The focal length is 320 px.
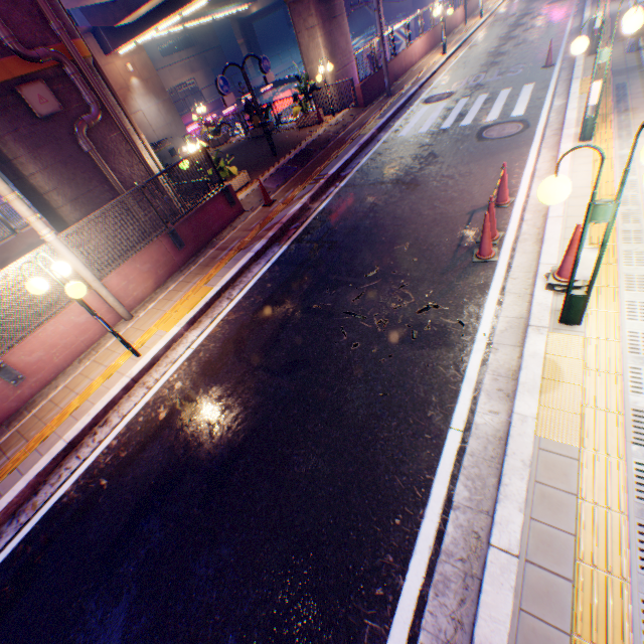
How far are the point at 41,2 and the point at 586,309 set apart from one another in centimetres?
1174

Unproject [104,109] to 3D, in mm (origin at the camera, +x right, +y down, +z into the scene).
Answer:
(-5576, -5448, 8242)

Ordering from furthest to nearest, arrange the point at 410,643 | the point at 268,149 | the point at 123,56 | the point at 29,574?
the point at 123,56
the point at 268,149
the point at 29,574
the point at 410,643

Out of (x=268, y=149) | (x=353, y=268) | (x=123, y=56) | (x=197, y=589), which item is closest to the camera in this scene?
(x=197, y=589)

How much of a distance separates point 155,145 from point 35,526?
23.7 meters

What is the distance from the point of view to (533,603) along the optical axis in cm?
254

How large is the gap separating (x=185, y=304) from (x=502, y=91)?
13.8 metres

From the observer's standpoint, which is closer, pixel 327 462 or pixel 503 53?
pixel 327 462

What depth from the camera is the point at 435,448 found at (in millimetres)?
3799

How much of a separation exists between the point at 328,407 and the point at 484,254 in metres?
3.91

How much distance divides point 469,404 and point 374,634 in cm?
252

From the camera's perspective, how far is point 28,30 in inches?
271

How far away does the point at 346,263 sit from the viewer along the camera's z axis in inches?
281

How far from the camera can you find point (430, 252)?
650 cm

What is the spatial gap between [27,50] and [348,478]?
10.4 meters

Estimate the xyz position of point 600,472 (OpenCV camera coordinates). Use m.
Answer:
(2.59, 1.40, 2.99)

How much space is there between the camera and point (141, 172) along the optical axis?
30.2 ft

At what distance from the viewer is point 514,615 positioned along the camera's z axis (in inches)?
99.5

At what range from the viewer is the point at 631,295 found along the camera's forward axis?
165 inches

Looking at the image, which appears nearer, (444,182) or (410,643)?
(410,643)

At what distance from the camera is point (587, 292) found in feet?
12.3

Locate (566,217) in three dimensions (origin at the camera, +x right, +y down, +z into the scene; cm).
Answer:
(429, -183, 566)

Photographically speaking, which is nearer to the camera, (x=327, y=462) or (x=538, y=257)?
(x=327, y=462)
